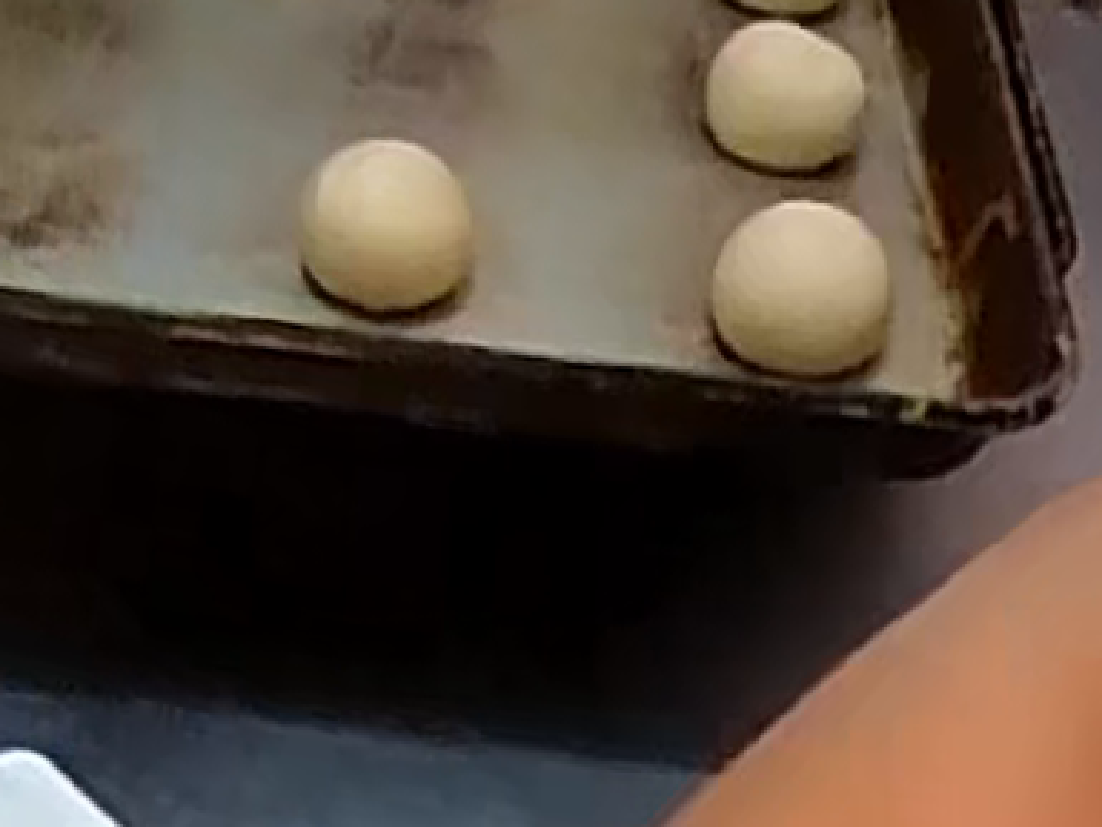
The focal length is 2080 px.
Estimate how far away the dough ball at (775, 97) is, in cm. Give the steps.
Edge pixels: (704, 97), (866, 97)
Real span ≈ 5.6 cm
Span in the image = 866 - 704 = 162 px
Depth = focal length × real span / span in the image = 2080 × 5.6 / 162 = 71.9 cm
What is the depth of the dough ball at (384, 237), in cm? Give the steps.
Edge pixels: (384, 138), (384, 315)
Real span ≈ 5.4 cm
Span in the image = 315 - 138 = 177 px
Depth = focal length × real span / span in the image = 2080 × 5.4 / 177 = 63.5 cm
